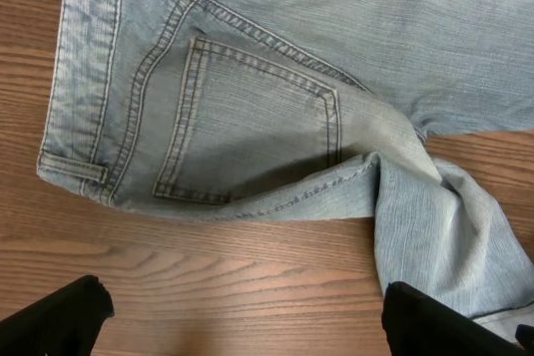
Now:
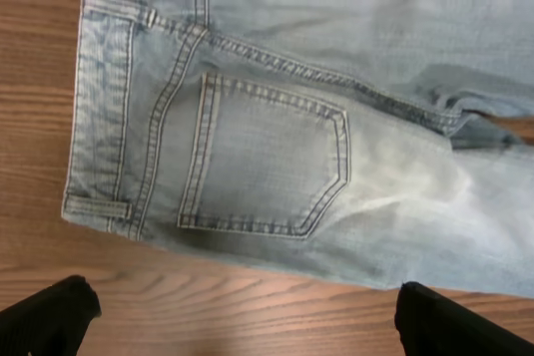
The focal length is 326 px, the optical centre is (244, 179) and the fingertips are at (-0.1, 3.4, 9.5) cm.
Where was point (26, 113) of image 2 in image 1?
[21, 77]
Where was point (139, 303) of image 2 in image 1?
[130, 279]
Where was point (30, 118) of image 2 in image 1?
[25, 82]
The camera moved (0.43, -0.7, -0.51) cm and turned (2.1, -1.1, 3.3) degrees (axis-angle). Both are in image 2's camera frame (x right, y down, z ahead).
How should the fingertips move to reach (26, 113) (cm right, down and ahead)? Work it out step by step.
Match in image 1: (21, 77)
Lens distortion: small
Corrected for the turn = (21, 77) rotated by (-2.1, 1.1, -3.3) degrees = (27, 104)
Parallax in y = 104 - 113 = -9 px, too small to triangulate
Depth by eye ≈ 26.3 cm
Right of the camera ≈ -17.9 cm
Down from the camera ≈ -5.4 cm
From the fingertips = (right, down, depth) - fingertips = (-17.9, -5.4, 26.3) - (-0.1, 3.4, 9.5) = (-17.8, -8.8, 16.8) cm
Is that point where the fingertips would close? no
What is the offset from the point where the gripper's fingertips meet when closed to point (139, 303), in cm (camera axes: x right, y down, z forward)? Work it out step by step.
Match in image 1: (130, 279)
Lens distortion: small
Corrected for the turn = (130, 279) rotated by (-2.1, 1.1, -3.3) degrees = (142, 298)
Parallax in y = 298 - 303 = -5 px, too small to triangulate
Depth by eye ≈ 31.2 cm
Right of the camera ≈ -10.2 cm
Down from the camera ≈ 12.0 cm
From the fingertips = (right, down, depth) - fingertips = (-10.2, 12.0, 31.2) - (-0.1, 3.4, 9.5) = (-10.1, 8.6, 21.7) cm
Is that point where the fingertips would close? no
